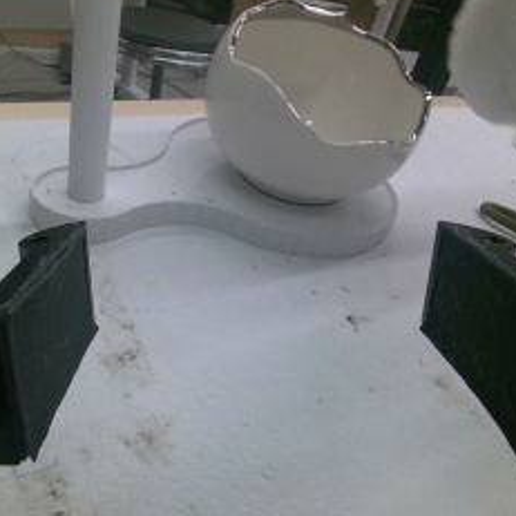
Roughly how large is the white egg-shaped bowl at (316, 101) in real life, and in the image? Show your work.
Actual span ≈ 12.6 cm
Edges: (223, 39), (397, 171)
Apparent span = √((397 - 223)² + (171 - 39)²) = 218 px
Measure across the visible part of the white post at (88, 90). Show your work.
Actual span ≈ 1.9 cm
Edges: (72, 89), (112, 92)
Apparent span = √((112 - 72)² + (92 - 89)²) = 40 px
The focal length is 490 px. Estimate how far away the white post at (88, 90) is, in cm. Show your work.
Depth = focal length × actual span / apparent span = 490 × 1.9 / 40 = 23.3 cm
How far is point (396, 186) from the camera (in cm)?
40.2
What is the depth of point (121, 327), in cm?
21.6
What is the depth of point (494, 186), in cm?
45.1
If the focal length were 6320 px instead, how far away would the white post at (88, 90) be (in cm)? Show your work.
Depth = focal length × actual span / apparent span = 6320 × 1.9 / 40 = 300.2 cm
